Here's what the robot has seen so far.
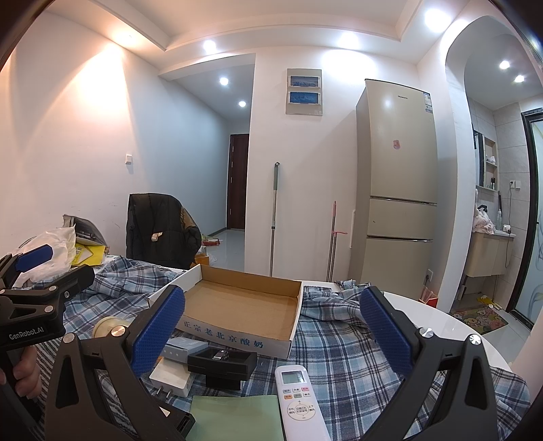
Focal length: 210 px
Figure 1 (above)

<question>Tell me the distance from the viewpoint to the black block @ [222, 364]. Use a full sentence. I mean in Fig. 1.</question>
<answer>The picture puts the black block @ [222, 364] at a depth of 0.176 metres.</answer>
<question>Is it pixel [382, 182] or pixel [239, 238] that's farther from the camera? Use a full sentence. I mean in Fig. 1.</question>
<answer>Of the pair pixel [382, 182] and pixel [239, 238], the one farther out is pixel [239, 238].</answer>
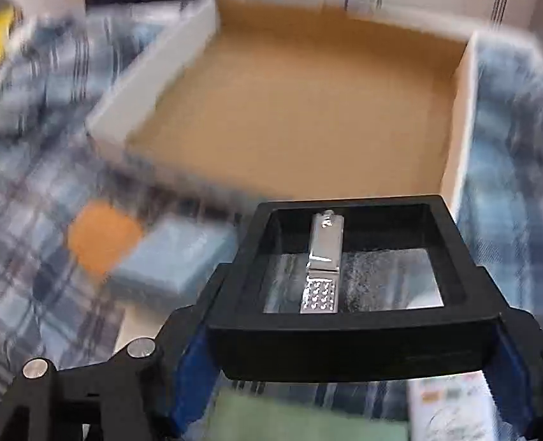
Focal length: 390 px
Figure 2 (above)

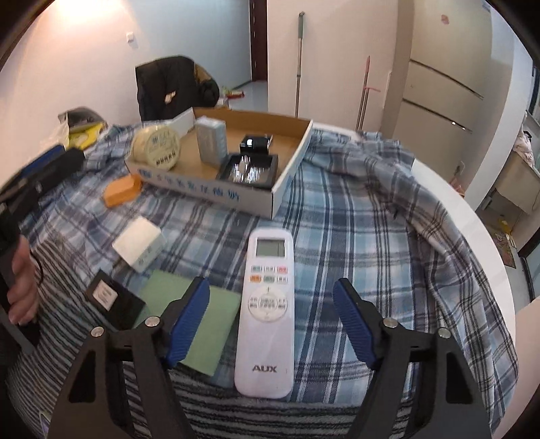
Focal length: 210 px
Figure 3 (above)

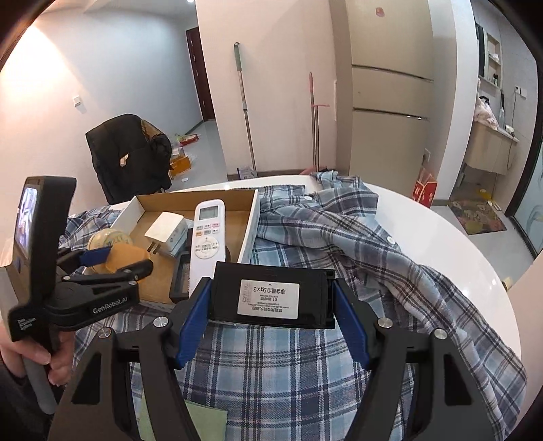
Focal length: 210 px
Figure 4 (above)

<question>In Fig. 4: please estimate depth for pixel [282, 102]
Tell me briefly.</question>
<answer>In camera coordinates, pixel [282, 102] has a depth of 1.336 metres.</answer>
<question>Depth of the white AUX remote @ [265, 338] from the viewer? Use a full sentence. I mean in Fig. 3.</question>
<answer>The estimated depth of the white AUX remote @ [265, 338] from the camera is 0.129 metres.</answer>
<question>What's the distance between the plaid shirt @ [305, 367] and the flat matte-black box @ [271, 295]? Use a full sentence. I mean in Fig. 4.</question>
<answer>Going straight from the plaid shirt @ [305, 367] to the flat matte-black box @ [271, 295] covers 0.113 metres.</answer>
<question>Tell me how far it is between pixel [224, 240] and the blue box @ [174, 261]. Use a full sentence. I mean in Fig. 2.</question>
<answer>A straight line from pixel [224, 240] to the blue box @ [174, 261] would be 0.032 metres long.</answer>
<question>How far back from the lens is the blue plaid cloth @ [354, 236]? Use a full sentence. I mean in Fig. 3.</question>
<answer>The blue plaid cloth @ [354, 236] is at a depth of 0.206 metres.</answer>
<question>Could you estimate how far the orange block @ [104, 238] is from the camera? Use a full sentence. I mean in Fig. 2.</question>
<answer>Measured from the camera, the orange block @ [104, 238] is 0.228 metres away.</answer>
